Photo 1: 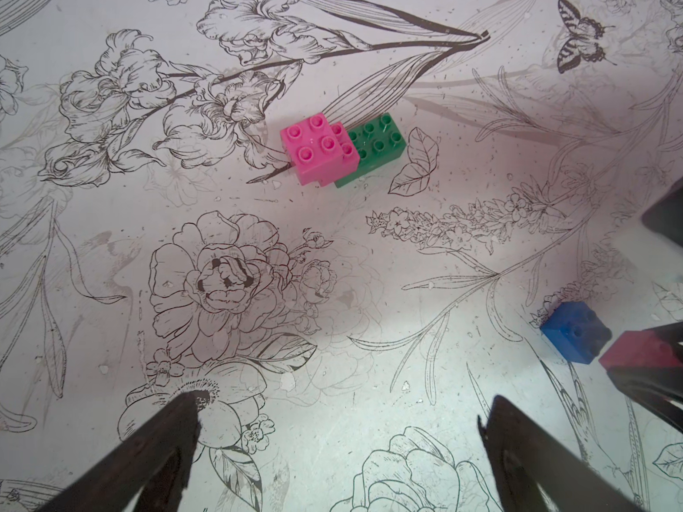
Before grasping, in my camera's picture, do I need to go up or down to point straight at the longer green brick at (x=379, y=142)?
up

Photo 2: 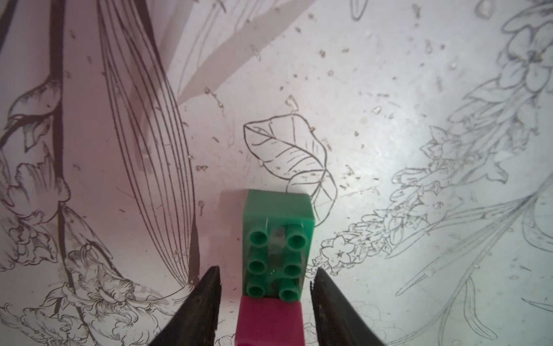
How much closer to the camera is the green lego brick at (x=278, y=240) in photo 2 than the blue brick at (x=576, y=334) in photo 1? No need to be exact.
131 mm

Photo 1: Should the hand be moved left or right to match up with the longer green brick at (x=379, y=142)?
right

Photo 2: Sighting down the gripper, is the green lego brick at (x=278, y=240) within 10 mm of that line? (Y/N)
N

